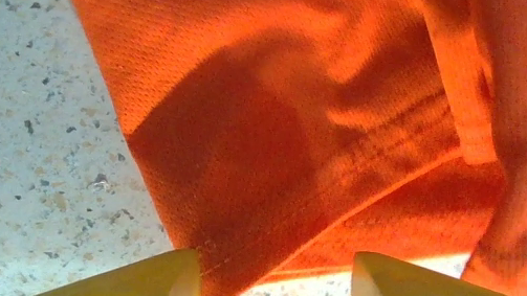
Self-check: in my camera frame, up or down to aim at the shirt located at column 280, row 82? up
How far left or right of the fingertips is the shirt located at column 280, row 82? right by 1 mm
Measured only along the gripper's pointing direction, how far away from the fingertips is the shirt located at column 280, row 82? roughly 40 mm
